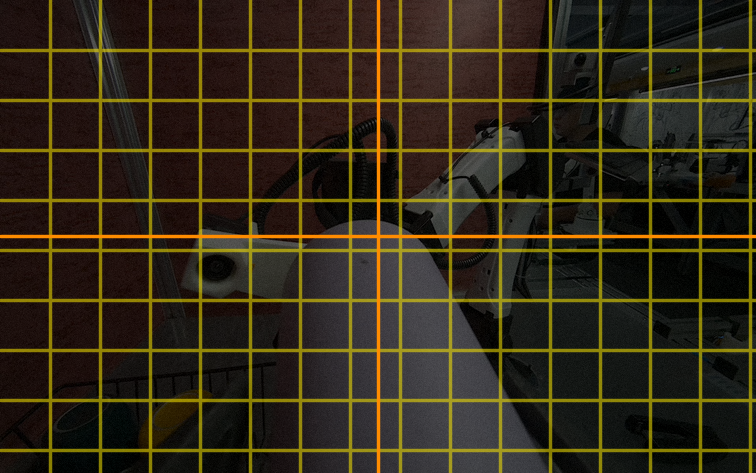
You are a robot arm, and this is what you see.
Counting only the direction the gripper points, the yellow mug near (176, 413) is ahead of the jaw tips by 13.9cm.
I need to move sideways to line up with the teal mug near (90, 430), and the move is 31.5cm left.
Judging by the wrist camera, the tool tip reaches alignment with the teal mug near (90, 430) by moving down.
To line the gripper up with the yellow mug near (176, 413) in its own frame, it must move 23.9cm down.
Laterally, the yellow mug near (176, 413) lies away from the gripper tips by 24.0cm left.
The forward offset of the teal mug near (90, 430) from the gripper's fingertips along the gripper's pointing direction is 11.6cm.
